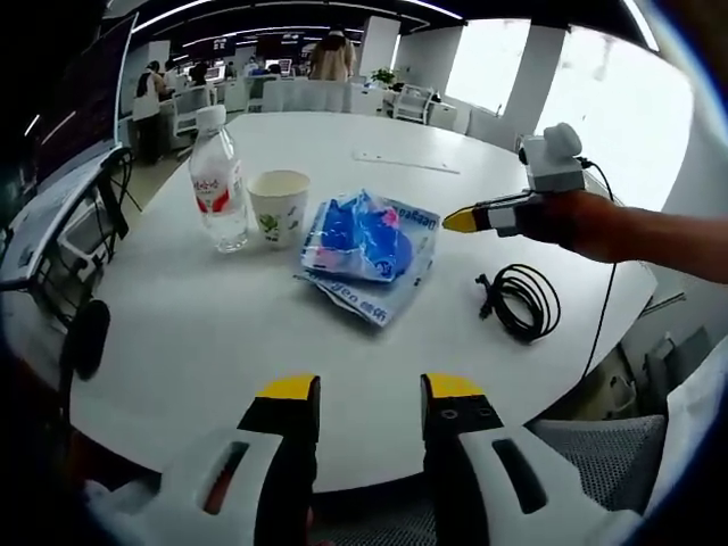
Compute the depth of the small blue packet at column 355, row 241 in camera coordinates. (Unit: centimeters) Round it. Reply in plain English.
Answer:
The z-distance from the camera to the small blue packet at column 355, row 241 is 25 centimeters.
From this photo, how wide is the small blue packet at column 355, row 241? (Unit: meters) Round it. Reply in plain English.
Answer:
To fit around the small blue packet at column 355, row 241, the fingers should spread 0.13 meters.
